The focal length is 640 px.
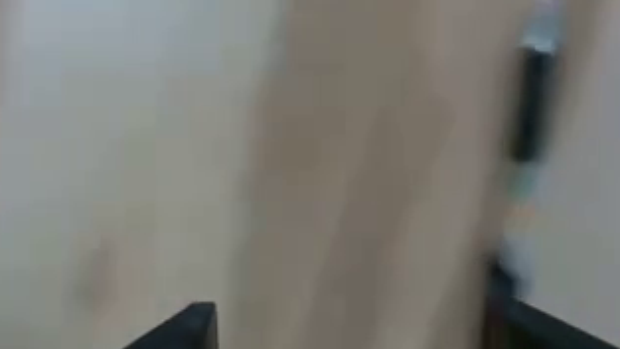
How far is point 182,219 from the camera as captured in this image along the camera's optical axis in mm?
232

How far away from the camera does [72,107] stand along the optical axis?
22.2cm

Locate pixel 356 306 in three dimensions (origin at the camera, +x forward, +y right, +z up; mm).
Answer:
(240, 17, -50)

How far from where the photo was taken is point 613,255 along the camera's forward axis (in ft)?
0.786

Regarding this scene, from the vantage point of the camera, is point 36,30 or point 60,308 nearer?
point 36,30

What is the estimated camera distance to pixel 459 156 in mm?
230

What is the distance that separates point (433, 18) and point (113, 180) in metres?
0.125

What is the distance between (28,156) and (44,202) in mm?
17

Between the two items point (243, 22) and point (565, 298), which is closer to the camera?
point (243, 22)

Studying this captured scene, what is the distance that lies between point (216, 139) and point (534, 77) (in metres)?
0.112

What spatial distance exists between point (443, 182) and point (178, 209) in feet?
0.315

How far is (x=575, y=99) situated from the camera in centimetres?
22.7

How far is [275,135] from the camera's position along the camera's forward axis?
22.6cm

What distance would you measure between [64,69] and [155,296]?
0.289ft

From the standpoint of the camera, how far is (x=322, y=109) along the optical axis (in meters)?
0.225

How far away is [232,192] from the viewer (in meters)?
0.230

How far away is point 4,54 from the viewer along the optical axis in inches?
8.58

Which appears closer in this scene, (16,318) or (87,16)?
(87,16)

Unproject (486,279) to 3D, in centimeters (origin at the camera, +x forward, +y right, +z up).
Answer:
(24.0, 6.6, -3.9)

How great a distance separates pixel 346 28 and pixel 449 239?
8.4 centimetres

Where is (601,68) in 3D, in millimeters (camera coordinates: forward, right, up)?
(225, 100, 36)
